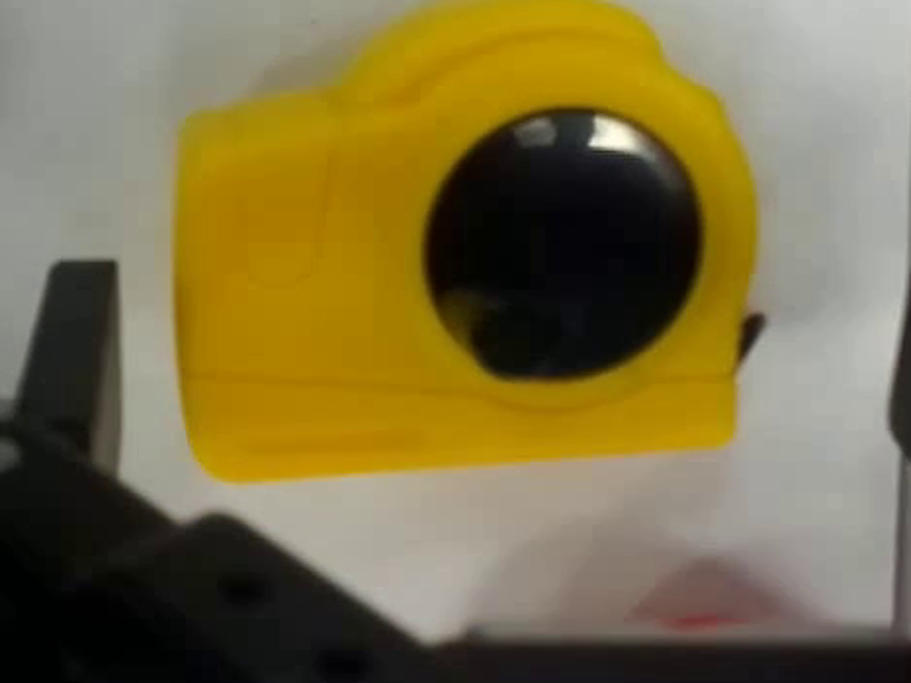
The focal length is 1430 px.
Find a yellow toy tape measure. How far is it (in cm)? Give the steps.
Pixel: (460, 218)
Edge pixels: (174, 251), (755, 208)
Apparent size = sqrt((755 - 174)**2 + (251 - 208)**2) = 583 px
Actual size ~ 6.1 cm
Depth = focal length * actual size / apparent size = 1430 * 6.1 / 583 = 15.0 cm
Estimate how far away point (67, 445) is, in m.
0.12
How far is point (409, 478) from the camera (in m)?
0.19
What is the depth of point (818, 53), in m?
0.18
